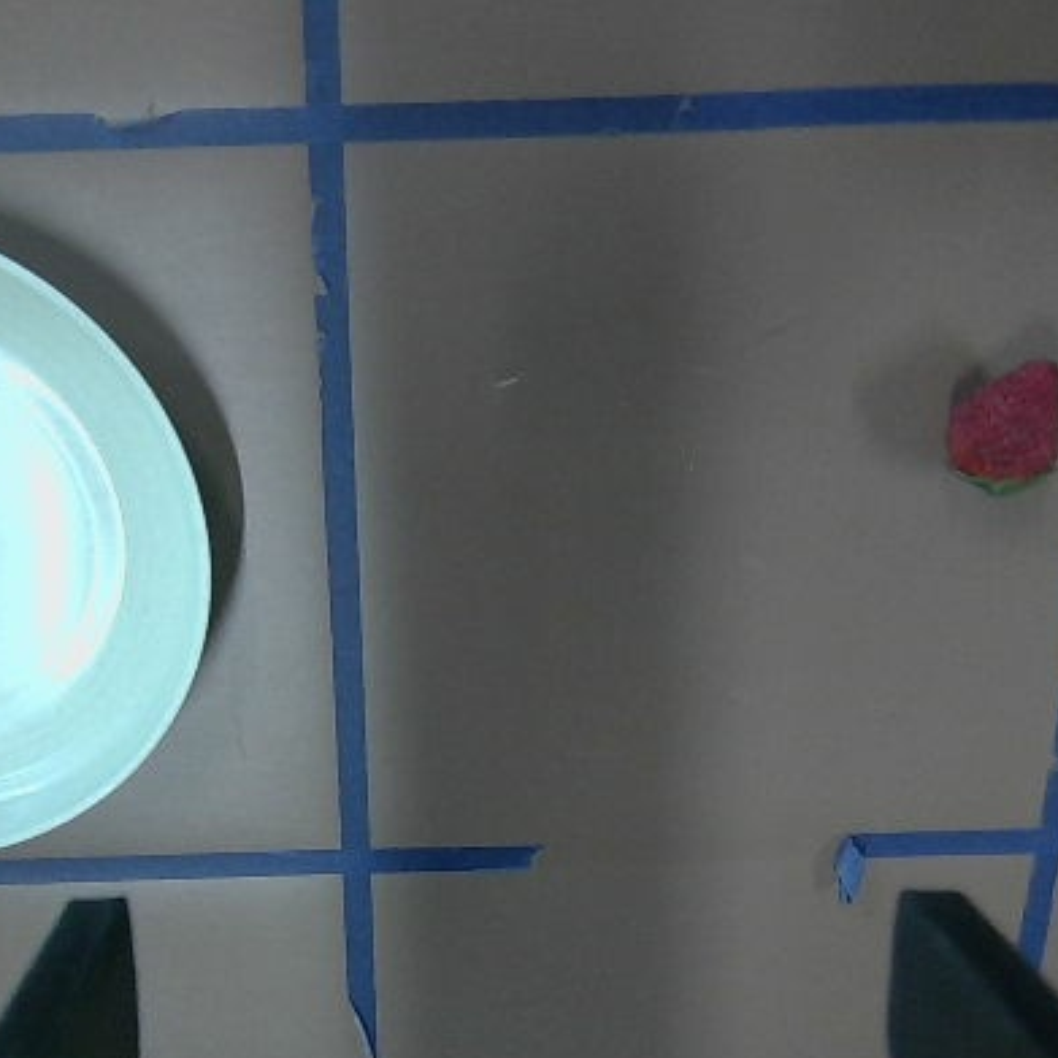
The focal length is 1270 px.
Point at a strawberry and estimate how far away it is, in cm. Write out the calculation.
Location: (1007, 426)
Edge pixels: (989, 382), (1036, 477)
Size in the image = sqrt((1036 - 989)^2 + (477 - 382)^2) = 106 px
True size ≈ 3.0 cm
Depth = focal length * true size / size in the image = 1270 * 3.0 / 106 = 35.9 cm
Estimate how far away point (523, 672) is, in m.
0.41
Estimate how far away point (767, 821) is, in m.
0.43
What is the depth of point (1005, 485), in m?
0.37
